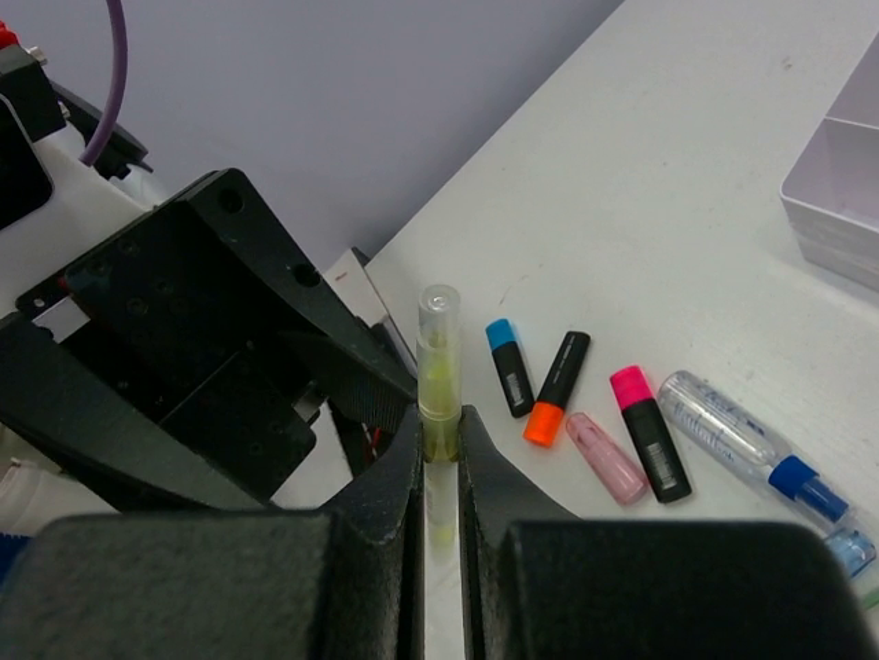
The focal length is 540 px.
Relative to my fingertips, how far to the side is the pink-ended highlighter at (650, 433) (centimetres)? Roughly is fine.
=> It's 14 centimeters to the right.
To center the gripper on the blue-capped glue pen, go left or right?
=> Right, as far as I can tell.
How far in front of the tool tip does the blue-ended highlighter at (510, 366) sit along the approach axis, ignoring sideways offset (centimetres)? Roughly is fine.
=> It's 22 centimeters.
Which way, and how far, should the hand shift sideways to be centered on the blue-ended highlighter at (510, 366) (centimetres)? Roughly is fine.
=> For the blue-ended highlighter at (510, 366): 6 centimeters to the right.
Left or right: where is the pink eraser relative to the jaws?
=> Confirmed: right.
Estimate the distance between the fingertips and the yellow core. Give it in centimetres. Roughly is fine.
=> roughly 4 centimeters
